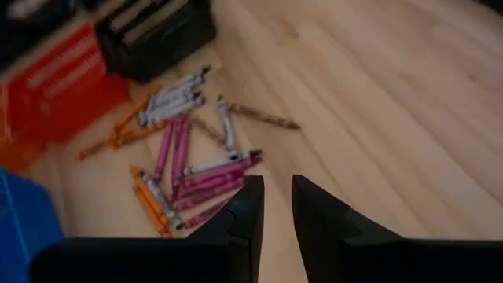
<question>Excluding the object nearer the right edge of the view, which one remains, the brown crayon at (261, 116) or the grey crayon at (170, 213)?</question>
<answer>the grey crayon</answer>
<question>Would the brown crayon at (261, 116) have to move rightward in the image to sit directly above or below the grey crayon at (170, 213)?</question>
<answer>no</answer>
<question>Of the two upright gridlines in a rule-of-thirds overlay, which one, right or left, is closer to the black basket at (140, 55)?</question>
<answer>left</answer>
